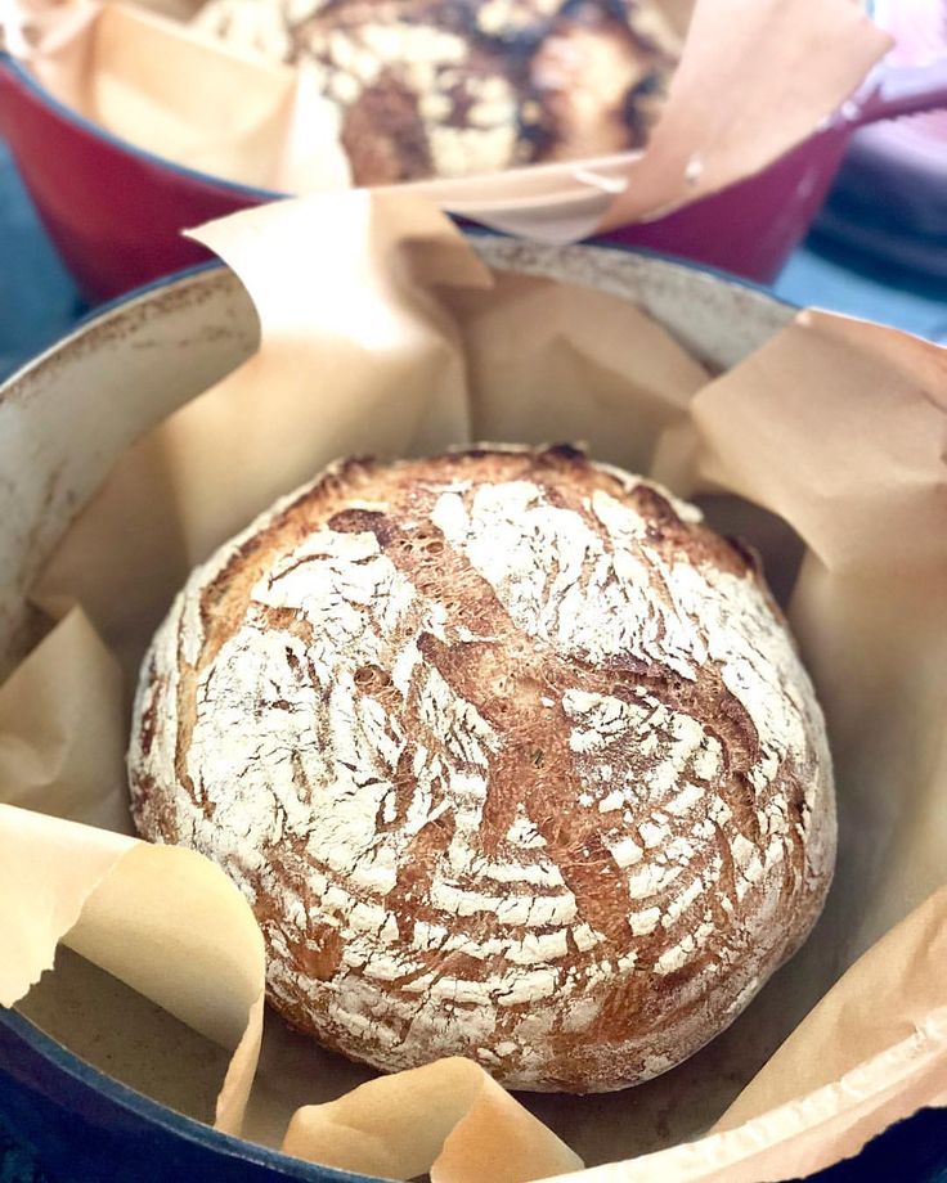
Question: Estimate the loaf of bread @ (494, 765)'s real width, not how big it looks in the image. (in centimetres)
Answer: 21.5 centimeters.

